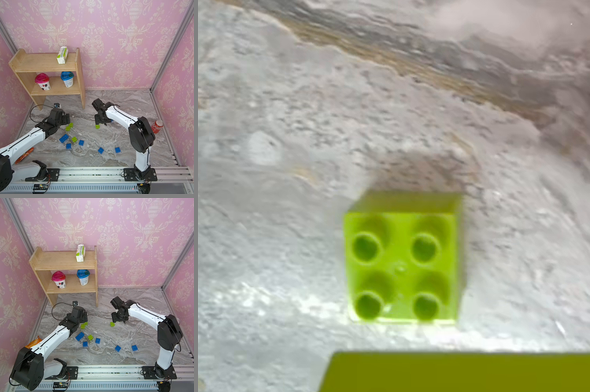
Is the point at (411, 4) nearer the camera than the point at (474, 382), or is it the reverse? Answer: The point at (474, 382)
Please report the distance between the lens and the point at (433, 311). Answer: Around 15.5 centimetres
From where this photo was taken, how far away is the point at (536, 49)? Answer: Around 14.9 centimetres
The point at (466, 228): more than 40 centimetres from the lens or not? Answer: No
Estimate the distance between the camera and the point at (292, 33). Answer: Around 16.7 centimetres
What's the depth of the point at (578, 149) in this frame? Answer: Around 15.4 centimetres
